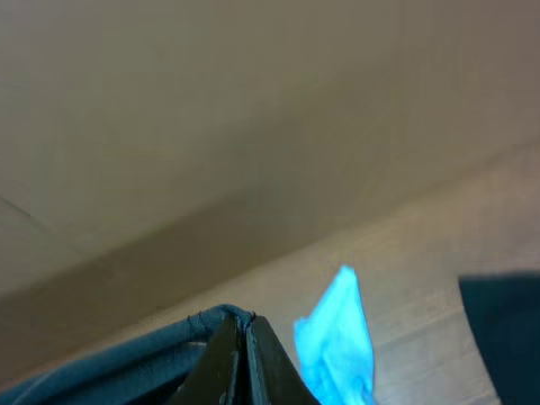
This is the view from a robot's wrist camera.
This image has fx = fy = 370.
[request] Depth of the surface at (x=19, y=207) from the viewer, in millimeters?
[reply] 314 mm
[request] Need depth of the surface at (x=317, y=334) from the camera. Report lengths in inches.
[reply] 18 in
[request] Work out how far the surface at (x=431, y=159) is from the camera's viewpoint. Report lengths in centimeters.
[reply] 50 cm
